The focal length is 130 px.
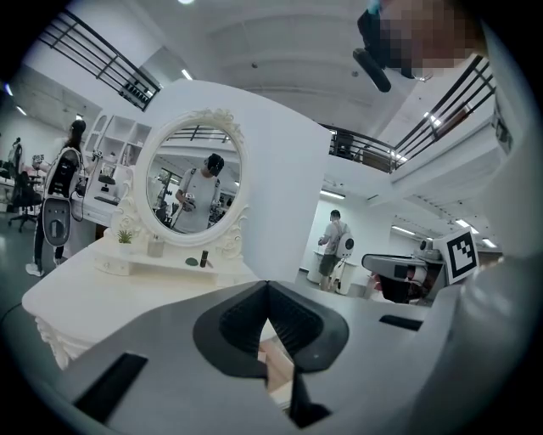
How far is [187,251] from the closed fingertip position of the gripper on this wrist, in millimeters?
586

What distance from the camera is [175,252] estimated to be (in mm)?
498

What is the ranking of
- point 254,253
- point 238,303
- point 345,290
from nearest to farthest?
point 238,303
point 254,253
point 345,290

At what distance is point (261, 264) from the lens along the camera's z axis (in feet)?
2.876

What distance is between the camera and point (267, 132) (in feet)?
3.326

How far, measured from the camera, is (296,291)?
0.280ft

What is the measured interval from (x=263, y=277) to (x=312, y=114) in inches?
215.35

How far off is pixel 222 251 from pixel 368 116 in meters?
5.442

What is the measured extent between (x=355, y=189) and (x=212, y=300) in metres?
3.748

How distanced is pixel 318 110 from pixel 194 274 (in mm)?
5602

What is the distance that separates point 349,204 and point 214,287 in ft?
12.764

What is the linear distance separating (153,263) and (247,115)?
1387mm

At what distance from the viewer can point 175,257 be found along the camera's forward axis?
1.560 ft

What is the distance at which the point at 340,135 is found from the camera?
255.4 cm

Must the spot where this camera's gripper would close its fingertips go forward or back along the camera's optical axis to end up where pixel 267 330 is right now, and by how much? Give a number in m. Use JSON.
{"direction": "forward", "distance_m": 0.239}

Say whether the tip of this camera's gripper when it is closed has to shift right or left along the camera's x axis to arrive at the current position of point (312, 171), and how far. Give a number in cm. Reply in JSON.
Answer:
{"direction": "right", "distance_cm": 33.3}

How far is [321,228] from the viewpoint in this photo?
3414 millimetres

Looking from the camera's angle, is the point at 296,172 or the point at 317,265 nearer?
the point at 296,172

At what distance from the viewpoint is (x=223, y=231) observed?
625mm

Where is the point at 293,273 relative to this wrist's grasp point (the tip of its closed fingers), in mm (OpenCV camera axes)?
(167, 365, 781)

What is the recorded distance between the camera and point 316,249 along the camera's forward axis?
130.42 inches

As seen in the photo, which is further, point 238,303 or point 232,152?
point 232,152

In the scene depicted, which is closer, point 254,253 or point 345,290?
point 254,253

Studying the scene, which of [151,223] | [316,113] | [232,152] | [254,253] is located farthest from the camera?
[316,113]

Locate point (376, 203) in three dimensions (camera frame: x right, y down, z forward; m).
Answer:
(2.911, -0.378, 2.890)

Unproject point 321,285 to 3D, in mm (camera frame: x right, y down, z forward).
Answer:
(1202, 1550, 2612)

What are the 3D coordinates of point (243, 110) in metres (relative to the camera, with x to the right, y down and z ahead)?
(-0.261, -1.095, 1.081)
